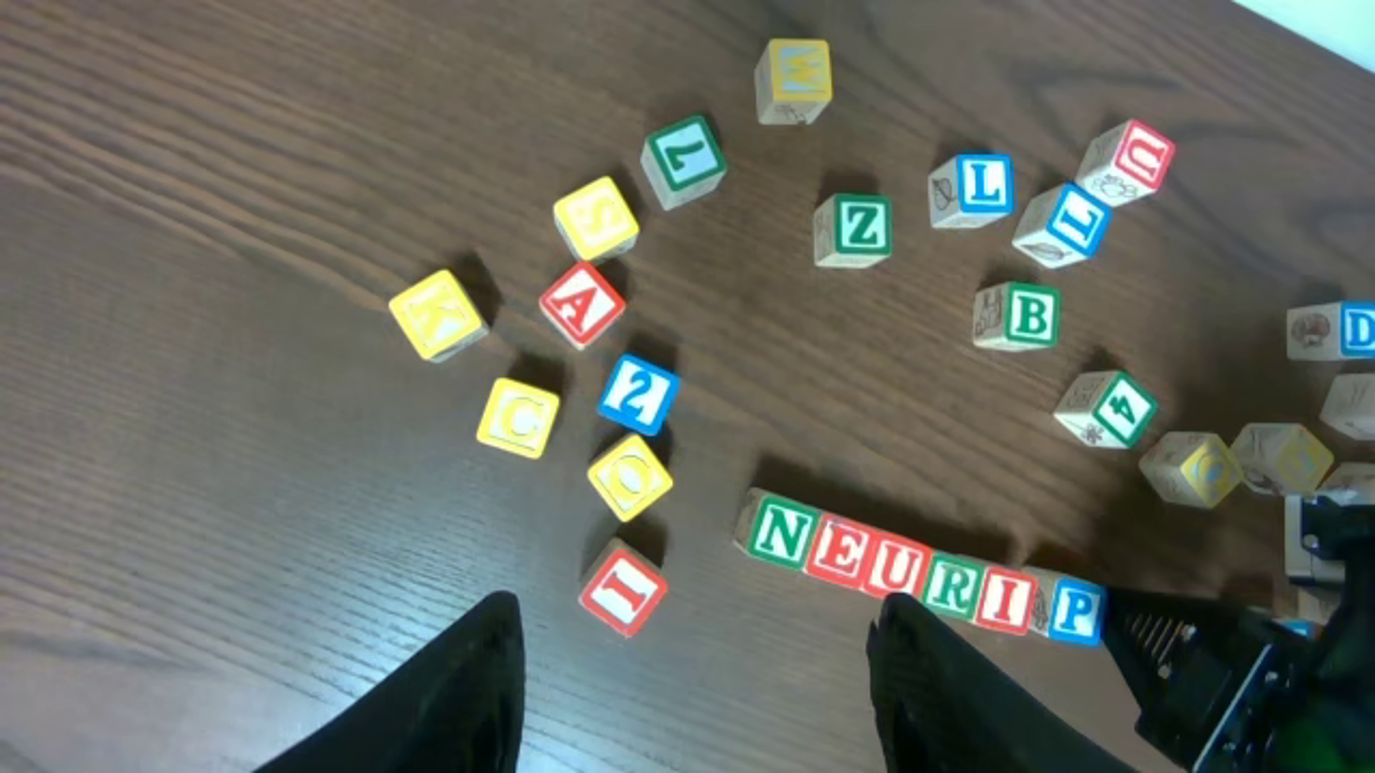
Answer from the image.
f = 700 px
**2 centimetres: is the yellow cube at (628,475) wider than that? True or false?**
true

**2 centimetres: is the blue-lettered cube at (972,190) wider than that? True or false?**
true

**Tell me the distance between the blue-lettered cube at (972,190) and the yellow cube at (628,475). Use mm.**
222 millimetres

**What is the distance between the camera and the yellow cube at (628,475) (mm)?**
318 millimetres

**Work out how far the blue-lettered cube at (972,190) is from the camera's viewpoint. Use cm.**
35.0 centimetres

